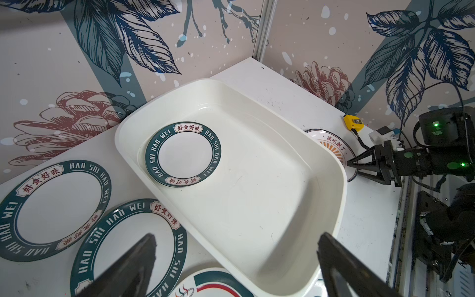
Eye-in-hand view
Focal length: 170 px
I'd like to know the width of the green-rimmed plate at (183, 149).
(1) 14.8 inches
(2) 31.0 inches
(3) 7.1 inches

(3)

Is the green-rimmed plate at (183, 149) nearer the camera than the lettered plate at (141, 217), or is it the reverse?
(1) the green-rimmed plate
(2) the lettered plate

(2)

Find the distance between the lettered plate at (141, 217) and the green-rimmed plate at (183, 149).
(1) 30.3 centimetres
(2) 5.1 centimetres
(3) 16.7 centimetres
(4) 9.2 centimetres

(3)

